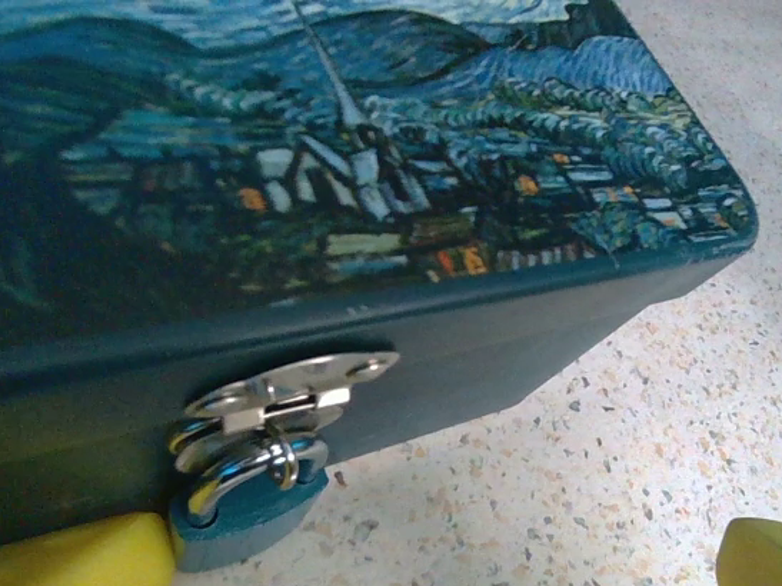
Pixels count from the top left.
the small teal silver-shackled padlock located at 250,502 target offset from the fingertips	Left: 0.030 m; up: 0.010 m; back: 0.001 m
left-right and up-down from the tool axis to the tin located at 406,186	Left: 0.004 m; up: 0.060 m
